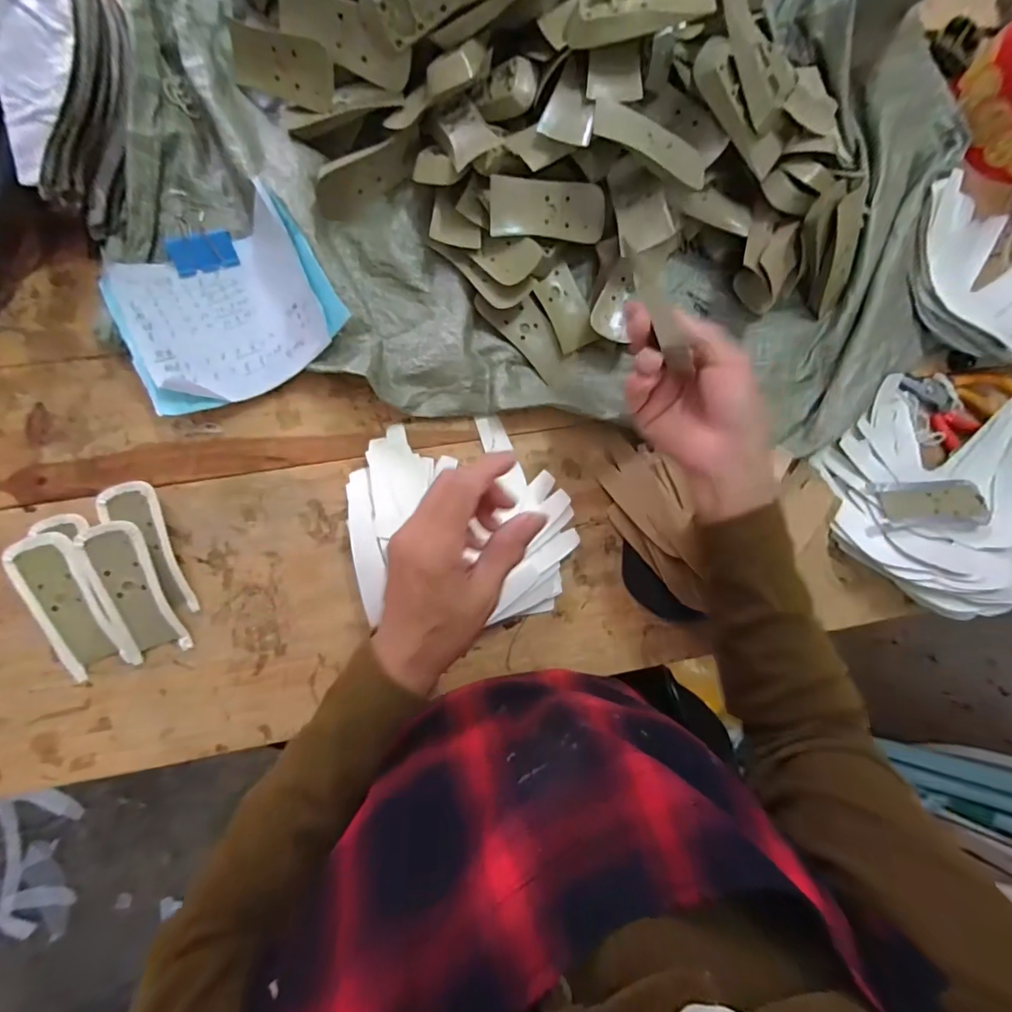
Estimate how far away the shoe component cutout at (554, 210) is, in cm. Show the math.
Endpoints: (489, 204), (605, 214)
Real span: about 10.3 cm
Apparent span = sqrt((605 - 489)^2 + (214 - 204)^2) = 116 px
Focal length: about 470 px
Depth = focal length * real span / apparent span = 470 * 10.3 / 116 = 41.7 cm
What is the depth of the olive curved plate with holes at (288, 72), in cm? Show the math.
Endpoints: (233, 55), (333, 81)
Real span: about 8.8 cm
Apparent span = sqrt((333 - 233)^2 + (81 - 55)^2) = 103 px
Depth = focal length * real span / apparent span = 470 * 8.8 / 103 = 40.2 cm
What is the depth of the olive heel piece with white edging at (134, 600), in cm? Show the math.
Endpoints: (99, 524), (158, 646)
Real span: about 11.1 cm
Apparent span = sqrt((158 - 99)^2 + (646 - 524)^2) = 136 px
Depth = focal length * real span / apparent span = 470 * 11.1 / 136 = 38.4 cm
